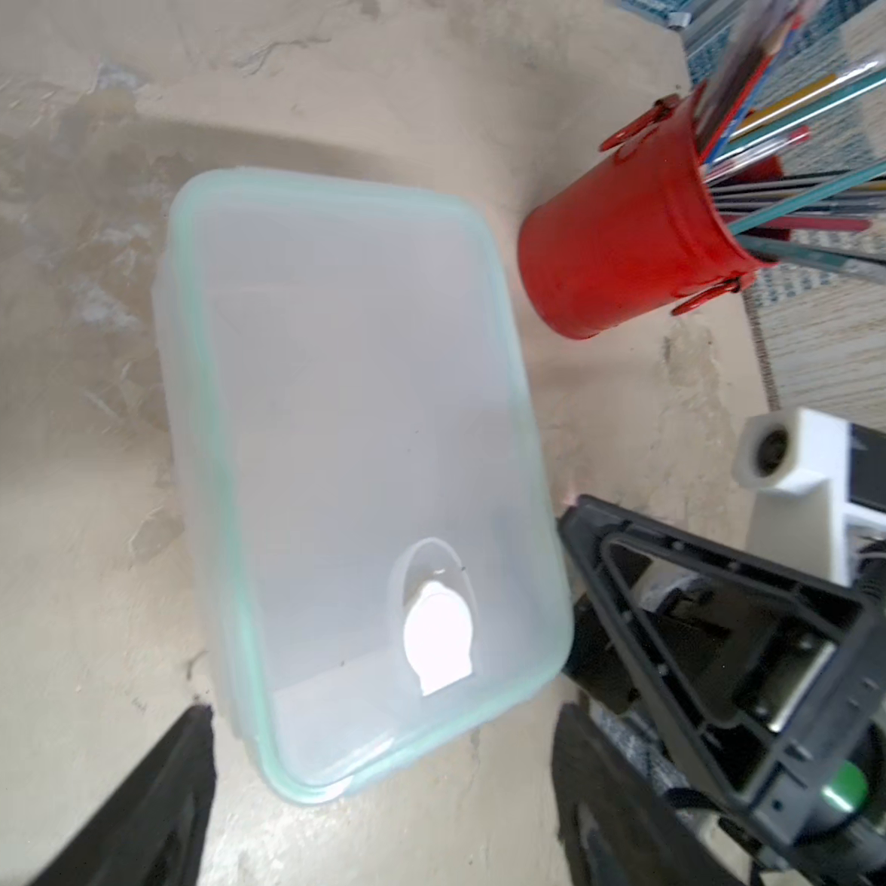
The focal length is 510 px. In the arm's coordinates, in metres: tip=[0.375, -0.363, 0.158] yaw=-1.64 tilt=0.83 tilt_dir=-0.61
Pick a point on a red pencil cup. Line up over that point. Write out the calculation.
Red pencil cup: at (629, 246)
Spot straight below the gripper: (280, 664)
Error right in the picture ≈ 0.189 m
Error up in the picture ≈ 0.185 m
Picture right, in the arm's axes = (cos(yaw), sin(yaw)) = (cos(-1.64), sin(-1.64)) = (-0.069, -0.998)
Picture up, in the arm's axes = (-sin(yaw), cos(yaw)) = (0.998, -0.069)
Move = error right · picture right + error up · picture up = 0.189 · (-0.069, -0.998) + 0.185 · (0.998, -0.069) = (0.172, -0.201) m
Goal = tip + move = (0.375, -0.363) + (0.172, -0.201) = (0.547, -0.564) m
Length of the move = √(0.172² + (-0.201)²) = 0.265 m
Lined up to begin with (within 0.02 m)? 0.265 ≥ 0.02, so no
